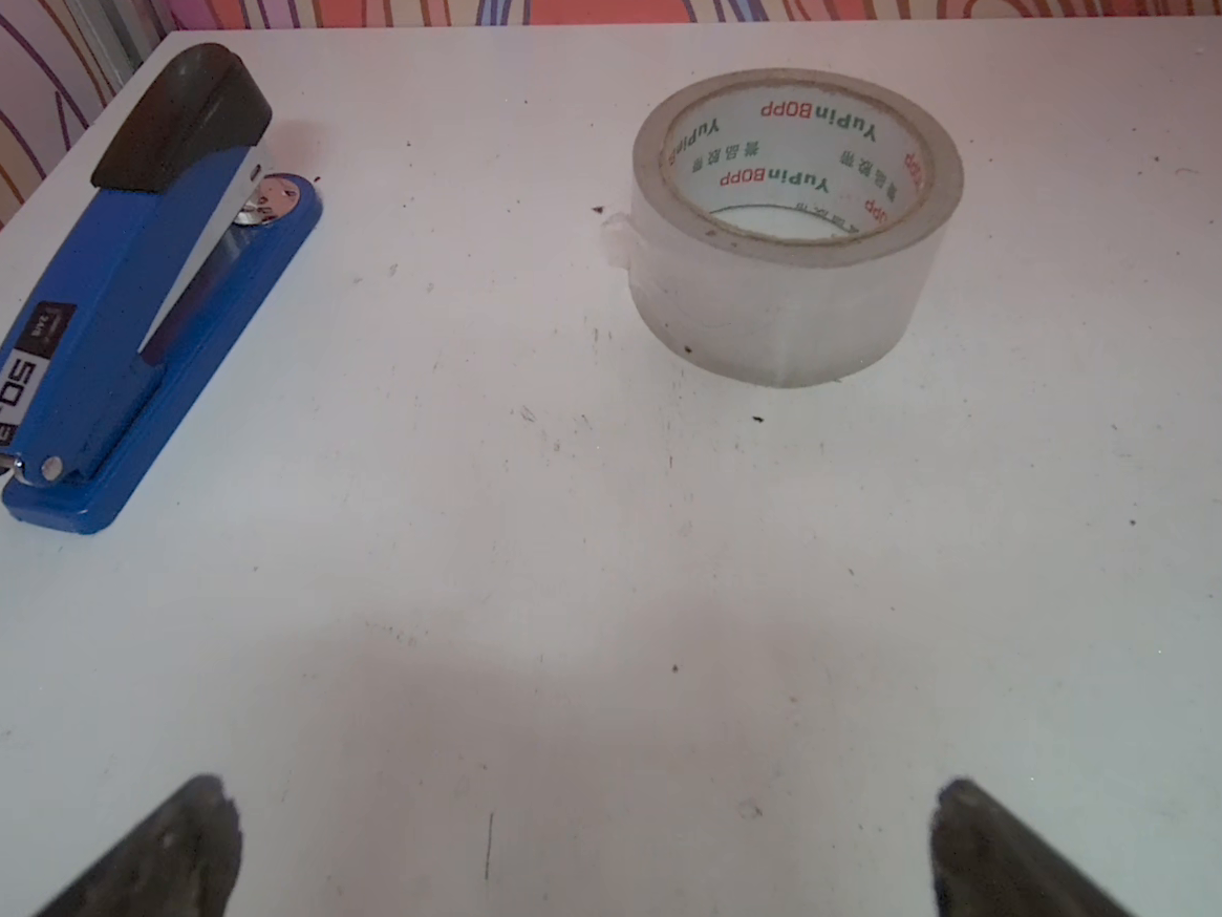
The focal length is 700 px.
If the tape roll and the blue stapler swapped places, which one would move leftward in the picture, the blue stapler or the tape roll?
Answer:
the tape roll
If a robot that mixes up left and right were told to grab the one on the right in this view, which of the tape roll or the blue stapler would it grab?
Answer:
the blue stapler
